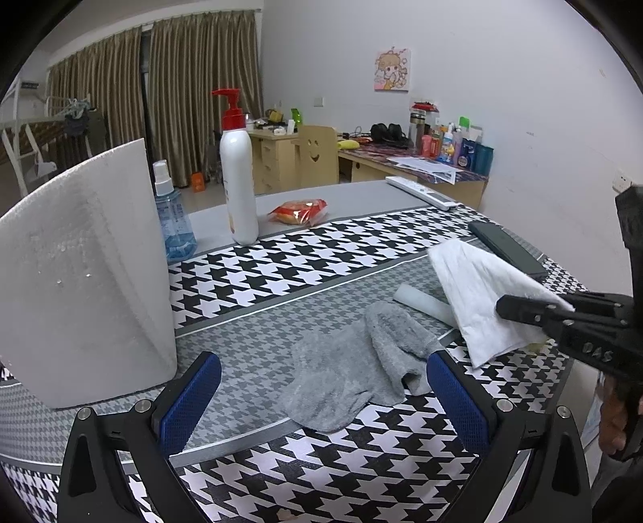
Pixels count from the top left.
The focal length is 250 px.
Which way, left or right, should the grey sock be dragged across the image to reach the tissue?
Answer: right
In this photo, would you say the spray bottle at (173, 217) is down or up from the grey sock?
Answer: up
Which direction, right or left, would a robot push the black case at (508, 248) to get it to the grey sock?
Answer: left
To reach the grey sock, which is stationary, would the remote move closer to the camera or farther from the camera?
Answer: closer
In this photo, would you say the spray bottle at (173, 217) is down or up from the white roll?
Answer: up
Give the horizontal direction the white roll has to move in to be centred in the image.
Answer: left
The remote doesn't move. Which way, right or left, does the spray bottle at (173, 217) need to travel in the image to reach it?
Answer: right
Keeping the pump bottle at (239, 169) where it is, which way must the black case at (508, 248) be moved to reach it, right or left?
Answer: left
